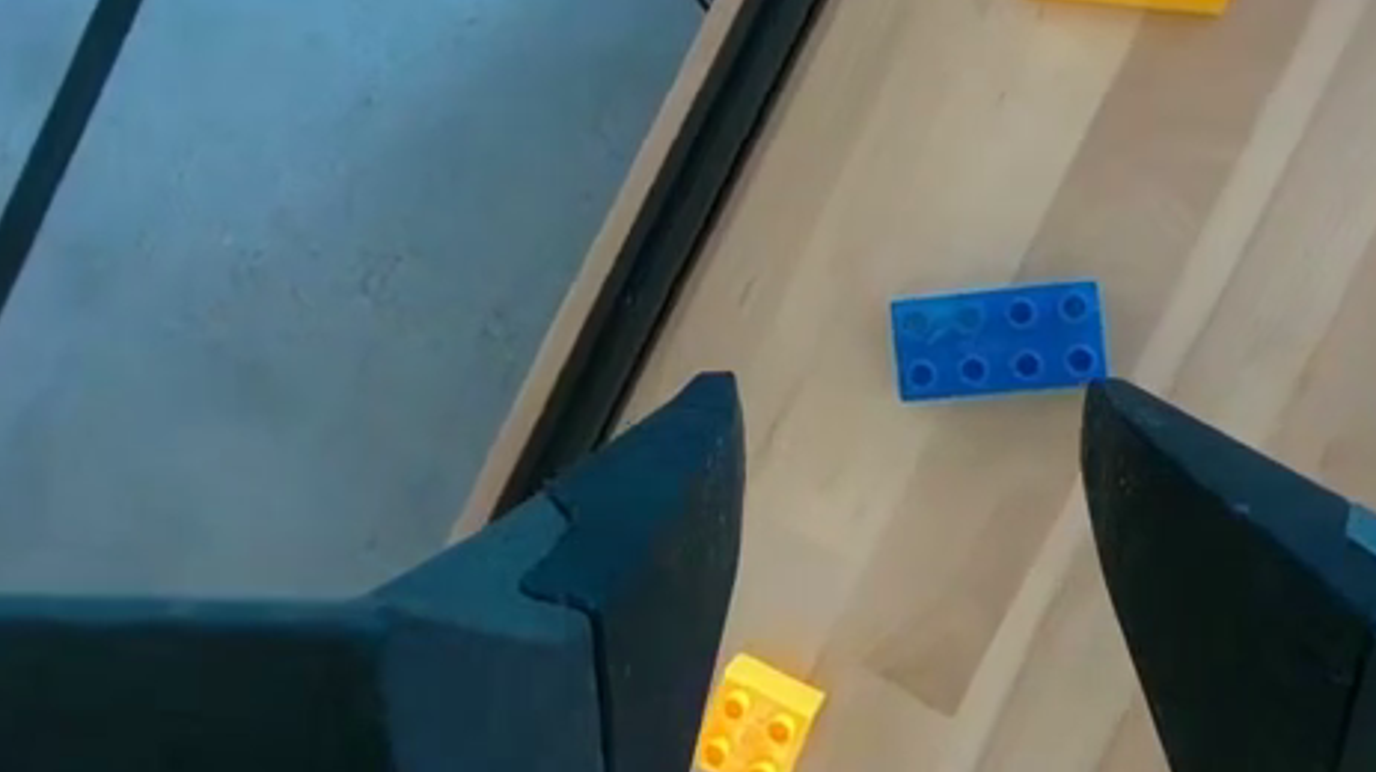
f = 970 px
<question>What's the minimum gripper opening that fits around the blue block at x=1000, y=339? Give it in centimeters. Just the number.</question>
<answer>3.3</answer>
<question>Before I go further, how long is the blue block at x=1000, y=339? Give it in centimeters. Just the number.</question>
<answer>6.4</answer>
